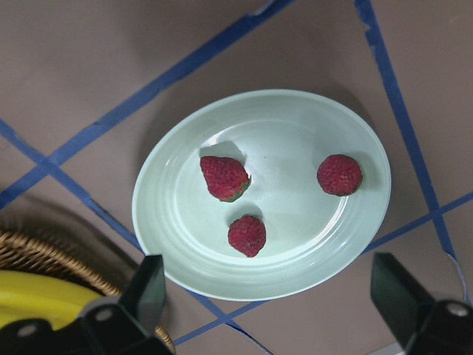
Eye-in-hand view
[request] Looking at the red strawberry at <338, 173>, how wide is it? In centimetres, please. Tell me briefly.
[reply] Somewhere near 3.2 centimeters.
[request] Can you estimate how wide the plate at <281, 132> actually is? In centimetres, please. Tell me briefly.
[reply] Somewhere near 19.1 centimeters.
